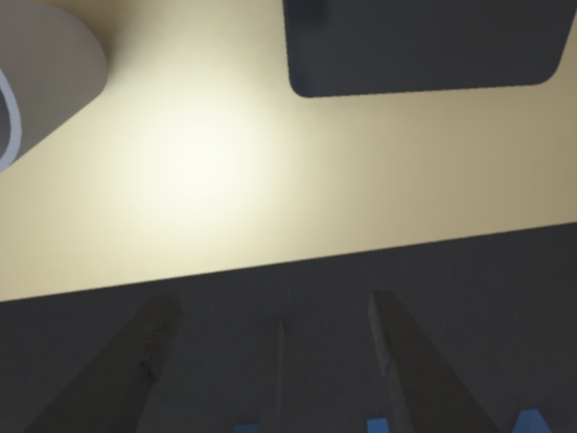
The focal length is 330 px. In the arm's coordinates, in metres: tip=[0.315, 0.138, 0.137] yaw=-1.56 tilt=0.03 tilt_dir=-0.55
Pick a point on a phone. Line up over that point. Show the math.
Phone: at (424, 30)
Spot straight below the gripper: (285, 168)
Gap right in the image ≈ 0.074 m
Gap up in the image ≈ 0.077 m
Image right, in the arm's axes = (cos(yaw), sin(yaw)) = (cos(-1.56), sin(-1.56)) = (0.011, -1.000)
Image up, in the arm's axes = (-sin(yaw), cos(yaw)) = (1.000, 0.011)
Move = gap right × image right + gap up × image up = 0.074 × (0.011, -1.000) + 0.077 × (1.000, 0.011) = (0.078, -0.073) m
Target = tip + move = (0.315, 0.138) + (0.078, -0.073) = (0.393, 0.065) m
Distance to move = √(0.078² + (-0.073)²) = 0.107 m
Lined up already (within 0.02 m)? 0.107 ≥ 0.02, so no
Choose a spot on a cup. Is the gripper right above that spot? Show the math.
Cup: at (32, 75)
Spot straight below the gripper: (285, 168)
Gap right in the image ≈ -0.083 m
Gap up in the image ≈ 0.065 m
Image right, in the arm's axes = (cos(yaw), sin(yaw)) = (cos(-1.56), sin(-1.56)) = (0.011, -1.000)
Image up, in the arm's axes = (-sin(yaw), cos(yaw)) = (1.000, 0.011)
Move = gap right × image right + gap up × image up = -0.083 × (0.011, -1.000) + 0.065 × (1.000, 0.011) = (0.064, 0.084) m
Target = tip + move = (0.315, 0.138) + (0.064, 0.084) = (0.379, 0.222) m
Distance to move = √(0.064² + 0.084²) = 0.106 m
Lined up (within 0.02 m)? 0.106 ≥ 0.02, so no
